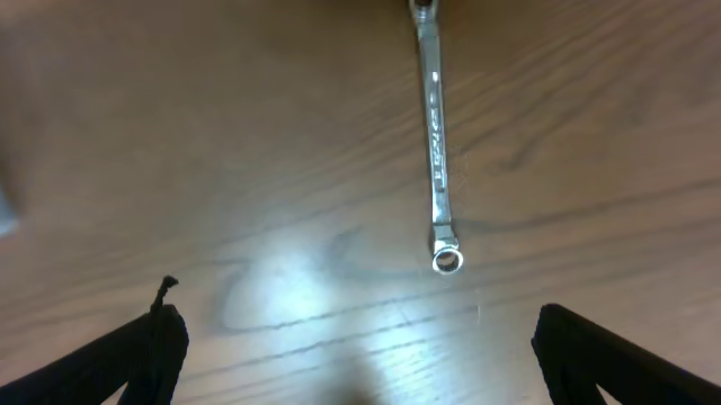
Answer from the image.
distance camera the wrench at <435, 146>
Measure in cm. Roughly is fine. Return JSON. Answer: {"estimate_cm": 21}
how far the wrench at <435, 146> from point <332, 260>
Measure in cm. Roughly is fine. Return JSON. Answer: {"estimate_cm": 9}
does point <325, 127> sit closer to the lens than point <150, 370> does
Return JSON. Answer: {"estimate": false}
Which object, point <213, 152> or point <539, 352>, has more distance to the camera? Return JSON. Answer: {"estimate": "point <213, 152>"}
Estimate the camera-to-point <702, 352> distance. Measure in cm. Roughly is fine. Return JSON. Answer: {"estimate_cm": 25}
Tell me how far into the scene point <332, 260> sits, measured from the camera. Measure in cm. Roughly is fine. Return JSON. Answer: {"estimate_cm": 23}
